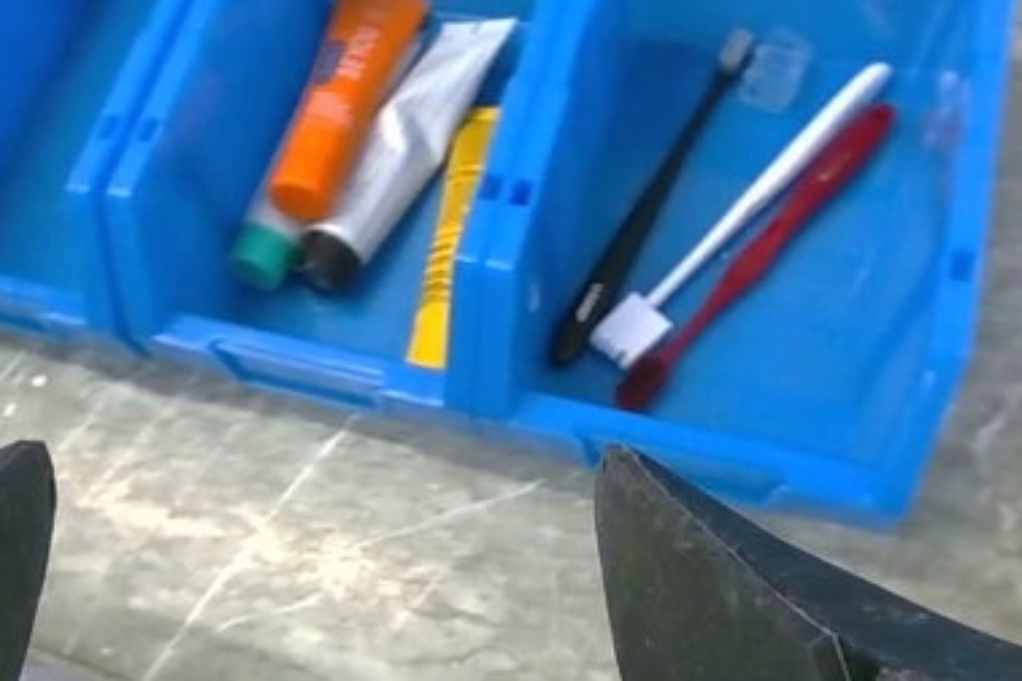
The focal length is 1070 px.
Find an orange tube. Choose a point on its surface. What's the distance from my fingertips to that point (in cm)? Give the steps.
Where the fingertips would meet: at (317, 472), depth ≈ 14.9 cm
Orange tube: at (374, 22), depth ≈ 52.2 cm
Ahead = object depth - fingertip depth = 52.2 - 14.9 = 37.3 cm
Right of the fingertips ≈ 1.5 cm
Down from the fingertips ≈ -17.5 cm
Distance = √(ahead² + right² + down²) = √(37.3² + 1.5² + (-17.5)²) = 41.2 cm
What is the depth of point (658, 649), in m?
0.117
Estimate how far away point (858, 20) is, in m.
0.462
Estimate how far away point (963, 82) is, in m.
0.370
